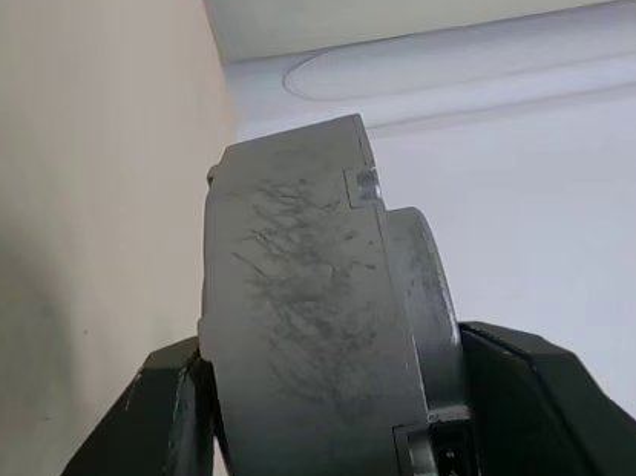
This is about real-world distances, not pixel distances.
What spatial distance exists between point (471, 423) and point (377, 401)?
16mm

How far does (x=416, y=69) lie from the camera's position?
0.947m

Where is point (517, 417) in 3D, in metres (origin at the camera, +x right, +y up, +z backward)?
(0.026, -0.023, -0.079)

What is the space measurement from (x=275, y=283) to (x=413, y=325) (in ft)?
0.071

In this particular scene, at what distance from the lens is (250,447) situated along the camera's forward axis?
0.081 meters

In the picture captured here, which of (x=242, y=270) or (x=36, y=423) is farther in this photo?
(x=36, y=423)

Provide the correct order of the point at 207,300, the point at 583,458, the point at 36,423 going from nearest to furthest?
1. the point at 583,458
2. the point at 207,300
3. the point at 36,423

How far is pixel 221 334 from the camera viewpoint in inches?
3.35

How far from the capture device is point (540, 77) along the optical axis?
0.926 m

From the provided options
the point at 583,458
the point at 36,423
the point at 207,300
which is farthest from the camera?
the point at 36,423

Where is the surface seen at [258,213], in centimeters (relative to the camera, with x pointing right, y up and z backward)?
(-1.0, 0.4, -9.7)

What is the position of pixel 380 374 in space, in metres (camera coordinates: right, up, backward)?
(0.008, -0.019, -0.082)

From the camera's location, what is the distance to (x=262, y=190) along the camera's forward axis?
101 millimetres

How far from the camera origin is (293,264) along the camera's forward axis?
91mm

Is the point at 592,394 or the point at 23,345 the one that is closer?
the point at 592,394

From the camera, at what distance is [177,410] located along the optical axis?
0.240 feet

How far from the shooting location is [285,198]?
0.100 metres

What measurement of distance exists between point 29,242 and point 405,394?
128 millimetres

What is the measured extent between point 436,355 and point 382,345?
0.45 inches

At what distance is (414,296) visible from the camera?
0.311 ft

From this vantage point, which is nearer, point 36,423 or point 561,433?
point 561,433

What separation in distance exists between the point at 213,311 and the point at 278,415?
18mm

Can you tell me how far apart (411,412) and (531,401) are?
0.015 m
